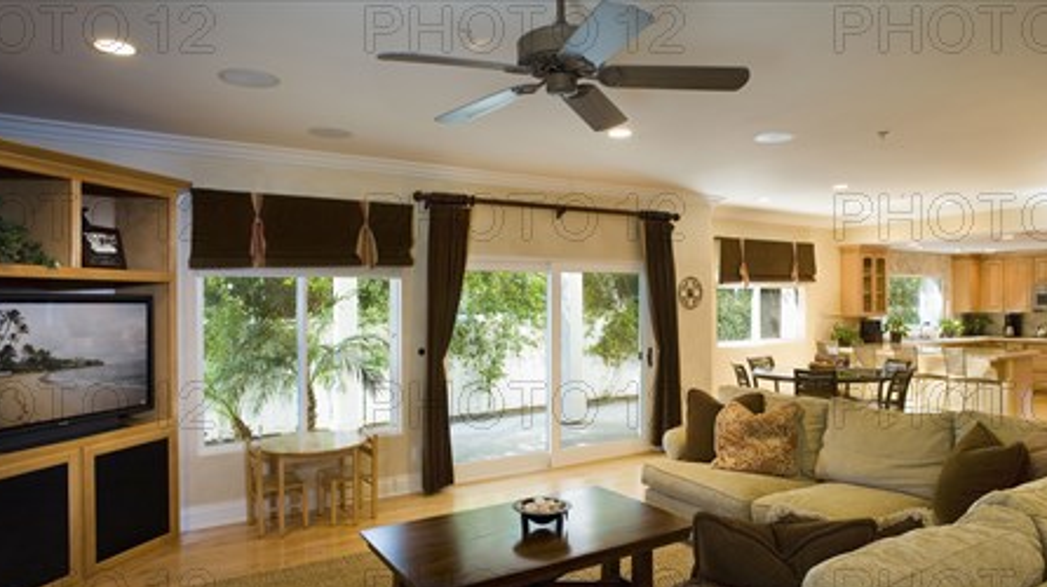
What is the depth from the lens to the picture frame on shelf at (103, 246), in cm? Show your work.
Edge pixels: (82, 248), (124, 249)
True size across the view ≈ 23.8 cm
Apparent size = √((124 − 82)² + (249 − 248)²) = 42 px
Focal length ≈ 700 px
Depth = focal length × true size / apparent size = 700 × 23.8 / 42 = 396.7 cm
